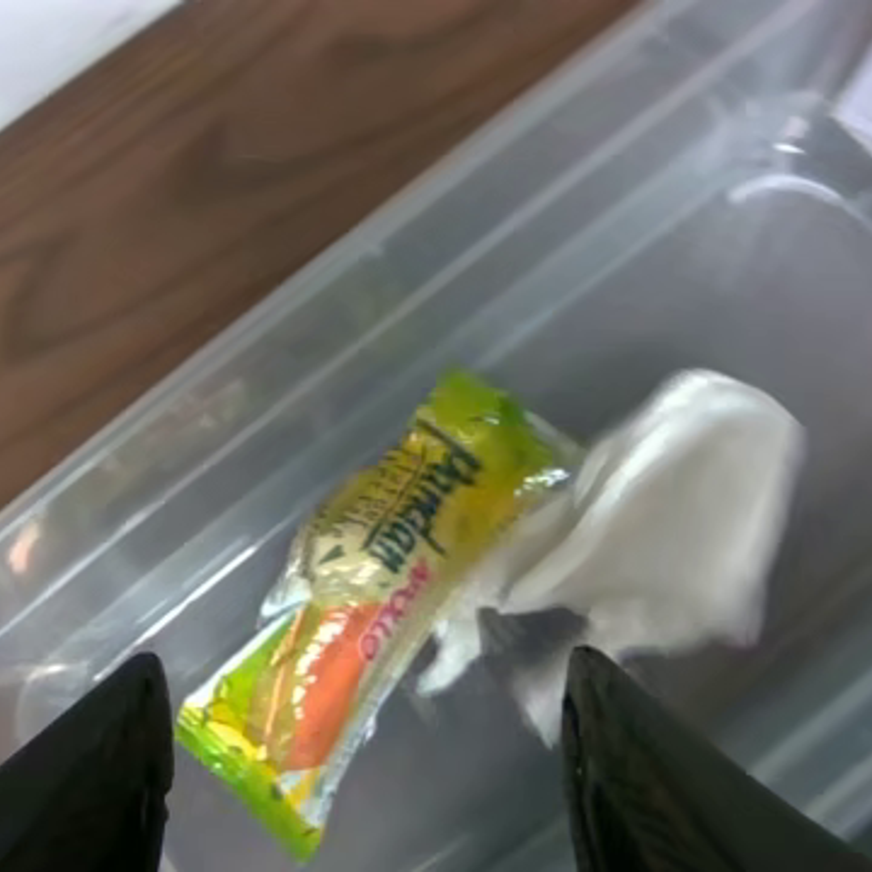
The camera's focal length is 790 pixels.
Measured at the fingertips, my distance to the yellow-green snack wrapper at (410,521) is 0.119 m.
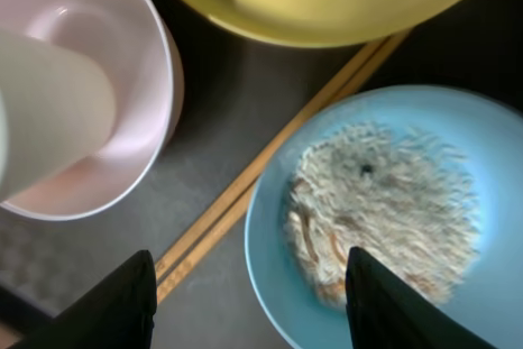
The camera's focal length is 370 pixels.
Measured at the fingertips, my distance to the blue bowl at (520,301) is 0.127 m.
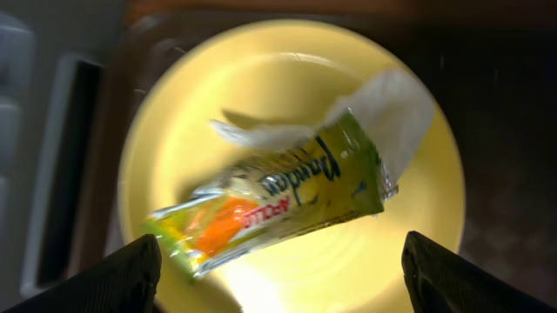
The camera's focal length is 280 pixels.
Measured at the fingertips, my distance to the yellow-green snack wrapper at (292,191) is 0.047 m.
